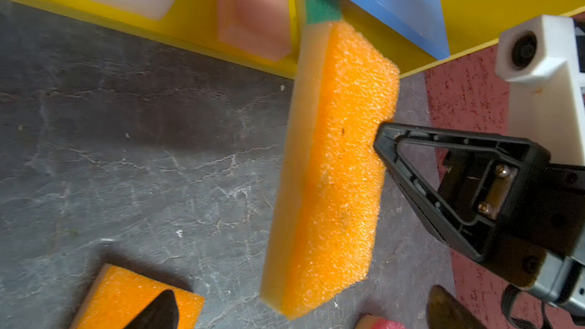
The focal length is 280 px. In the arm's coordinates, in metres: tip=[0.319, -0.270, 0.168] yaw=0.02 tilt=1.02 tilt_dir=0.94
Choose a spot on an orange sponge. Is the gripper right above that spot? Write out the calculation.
Orange sponge: at (331, 172)
Spot straight below the gripper: (143, 266)
Offset right in the picture ≈ 0.025 m
Offset up in the picture ≈ 0.046 m
Picture right, in the arm's axes = (cos(yaw), sin(yaw)) = (cos(0.02), sin(0.02)) = (1.000, 0.020)
Picture up, in the arm's axes = (-sin(yaw), cos(yaw)) = (-0.020, 1.000)
Move = offset right × picture right + offset up × picture up = 0.025 × (1.000, 0.020) + 0.046 × (-0.020, 1.000) = (0.024, 0.046) m
Target = tip + move = (0.319, -0.270) + (0.024, 0.046) = (0.343, -0.224) m
Distance to move = √(0.024² + 0.046²) = 0.052 m
Lined up (within 0.02 m)? 0.052 ≥ 0.02, so no
